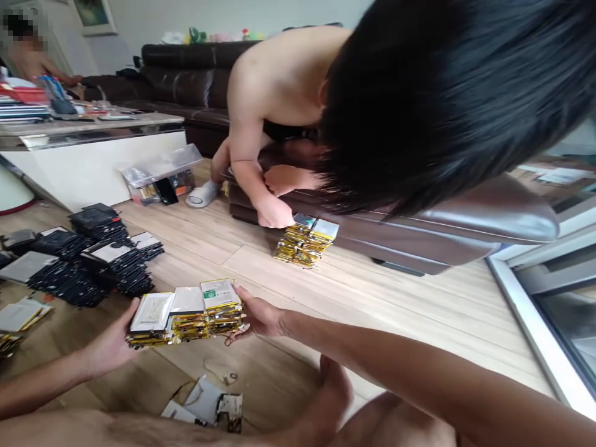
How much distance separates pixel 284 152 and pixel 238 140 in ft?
0.76

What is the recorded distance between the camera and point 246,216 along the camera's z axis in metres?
0.76

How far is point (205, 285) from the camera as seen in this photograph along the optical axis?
1.215 feet

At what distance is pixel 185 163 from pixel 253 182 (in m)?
0.54

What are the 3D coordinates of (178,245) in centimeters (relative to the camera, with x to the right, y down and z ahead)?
(-42.5, 10.7, 61.6)

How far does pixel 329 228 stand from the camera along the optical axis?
604mm

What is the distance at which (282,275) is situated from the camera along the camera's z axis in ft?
2.07

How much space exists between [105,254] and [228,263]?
35.3cm

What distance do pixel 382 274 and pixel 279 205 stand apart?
0.52 meters

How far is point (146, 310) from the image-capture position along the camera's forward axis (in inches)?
11.79

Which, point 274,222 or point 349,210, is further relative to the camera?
point 274,222

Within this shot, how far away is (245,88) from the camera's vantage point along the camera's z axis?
1.162ft

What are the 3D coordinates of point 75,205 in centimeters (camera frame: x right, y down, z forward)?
(-81.7, -8.9, 53.4)

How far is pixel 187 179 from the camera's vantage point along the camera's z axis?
0.88 meters

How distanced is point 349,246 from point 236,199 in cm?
47.4

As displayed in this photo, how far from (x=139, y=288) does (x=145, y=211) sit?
516mm

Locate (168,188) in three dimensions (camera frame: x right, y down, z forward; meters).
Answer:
(-0.595, -0.216, 0.781)

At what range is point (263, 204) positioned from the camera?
446 millimetres

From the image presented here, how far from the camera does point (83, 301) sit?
35.4cm
